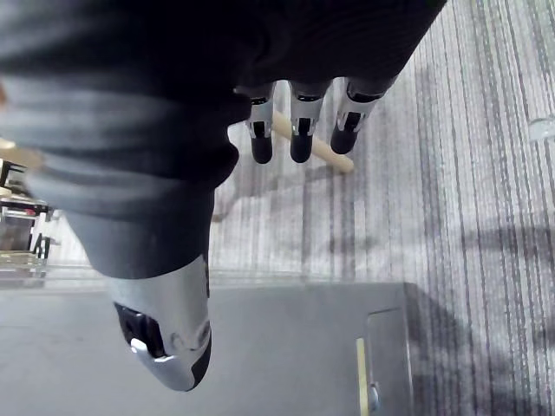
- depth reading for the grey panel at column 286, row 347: 20.3cm
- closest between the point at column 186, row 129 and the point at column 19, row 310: the point at column 186, row 129
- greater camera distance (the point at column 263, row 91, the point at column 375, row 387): the point at column 375, row 387
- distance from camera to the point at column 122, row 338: 12.8cm
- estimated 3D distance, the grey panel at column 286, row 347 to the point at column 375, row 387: 15.2cm
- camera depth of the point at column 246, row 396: 17.1cm
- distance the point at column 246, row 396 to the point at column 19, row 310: 13.4cm
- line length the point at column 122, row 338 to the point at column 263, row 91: 13.6cm
